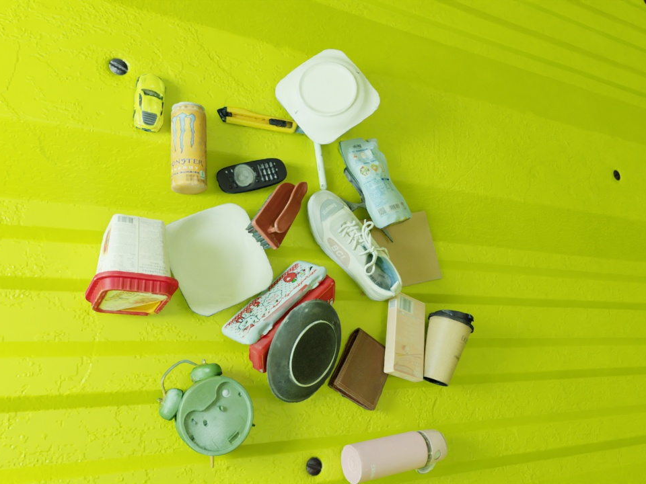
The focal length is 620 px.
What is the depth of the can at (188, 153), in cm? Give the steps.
Edges: (187, 101), (189, 194)
Actual span across the line of sight ~ 15.4 cm
Apparent span = sqrt((189 - 187)**2 + (194 - 101)**2) = 93 px
Depth = focal length * actual span / apparent span = 620 * 15.4 / 93 = 102.7 cm
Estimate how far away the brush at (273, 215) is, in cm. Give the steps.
Edges: (302, 181), (264, 248)
Actual span across the line of sight ~ 13.3 cm
Apparent span = sqrt((302 - 264)**2 + (248 - 181)**2) = 77 px
Depth = focal length * actual span / apparent span = 620 * 13.3 / 77 = 107.1 cm
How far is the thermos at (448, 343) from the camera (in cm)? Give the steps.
Edges: (452, 310), (442, 385)
Actual span across the line of sight ~ 14.9 cm
Apparent span = sqrt((452 - 442)**2 + (385 - 310)**2) = 76 px
Depth = focal length * actual span / apparent span = 620 * 14.9 / 76 = 121.6 cm
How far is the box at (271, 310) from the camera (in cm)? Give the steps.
Edges: (249, 358), (330, 277)
Actual span across the line of sight ~ 19.6 cm
Apparent span = sqrt((330 - 249)**2 + (358 - 277)**2) = 115 px
Depth = focal length * actual span / apparent span = 620 * 19.6 / 115 = 105.7 cm
